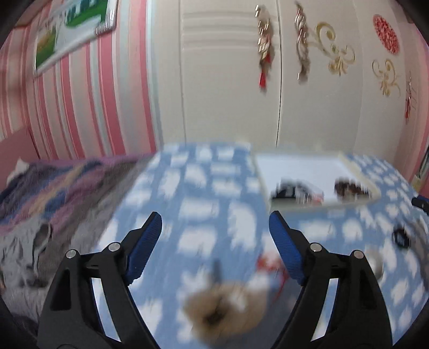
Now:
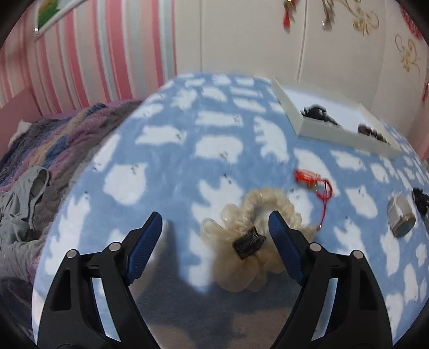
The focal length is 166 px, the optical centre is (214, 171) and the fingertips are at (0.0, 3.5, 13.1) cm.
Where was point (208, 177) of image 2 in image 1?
[188, 271]
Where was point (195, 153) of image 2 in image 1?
[177, 250]
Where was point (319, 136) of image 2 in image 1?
[289, 213]
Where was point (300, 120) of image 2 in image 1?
[269, 204]
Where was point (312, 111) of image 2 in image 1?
[281, 193]
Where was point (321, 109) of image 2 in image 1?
[292, 186]
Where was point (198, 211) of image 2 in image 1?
[181, 295]
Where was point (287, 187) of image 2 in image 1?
[249, 275]
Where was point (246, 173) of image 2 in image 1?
[216, 267]
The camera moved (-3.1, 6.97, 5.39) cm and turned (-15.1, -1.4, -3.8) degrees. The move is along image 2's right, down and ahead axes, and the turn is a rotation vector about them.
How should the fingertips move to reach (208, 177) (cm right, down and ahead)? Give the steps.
Same point in image 1: (188, 271)
Lens distortion: too large to triangulate
Depth ≈ 16.6 cm
Right of the camera = (x − centre x) × depth ÷ focal length = (208 − 214) × 16.6 ÷ 166 = -0.6 cm
Down from the camera = (y − centre y) × depth ÷ focal length = (177 − 171) × 16.6 ÷ 166 = 0.6 cm
Offset = (right, down, depth) − fingertips = (-0.6, 0.6, 16.6) − (0.0, 3.5, 13.1) = (-0.6, -2.9, 3.5) cm
Is that point where the fingertips would close? no
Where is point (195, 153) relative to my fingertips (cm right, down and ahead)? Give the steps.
Same point in image 1: (177, 250)
Lens distortion: too large to triangulate
Depth ≈ 19.1 cm
Right of the camera = (x − centre x) × depth ÷ focal length = (195 − 214) × 19.1 ÷ 166 = -2.2 cm
Down from the camera = (y − centre y) × depth ÷ focal length = (153 − 171) × 19.1 ÷ 166 = -2.1 cm
Offset = (right, down, depth) − fingertips = (-2.2, -2.1, 19.1) − (0.0, 3.5, 13.1) = (-2.2, -5.6, 6.0) cm
Is that point where the fingertips would close? no
